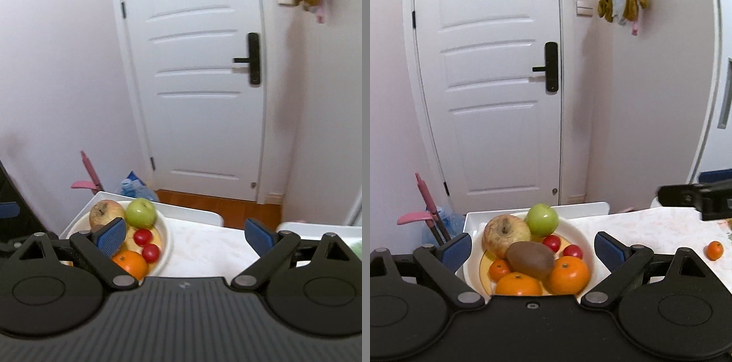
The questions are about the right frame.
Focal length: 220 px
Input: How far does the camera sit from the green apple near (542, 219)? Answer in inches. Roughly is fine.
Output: Around 13 inches
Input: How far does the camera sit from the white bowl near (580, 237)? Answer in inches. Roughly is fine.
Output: Around 13 inches
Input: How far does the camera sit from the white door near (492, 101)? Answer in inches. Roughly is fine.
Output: Around 43 inches
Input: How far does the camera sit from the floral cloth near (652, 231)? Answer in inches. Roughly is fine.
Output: Around 15 inches
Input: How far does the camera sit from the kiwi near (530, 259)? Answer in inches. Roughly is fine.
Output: Around 10 inches
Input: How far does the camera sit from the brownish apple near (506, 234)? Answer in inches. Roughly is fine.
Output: Around 12 inches
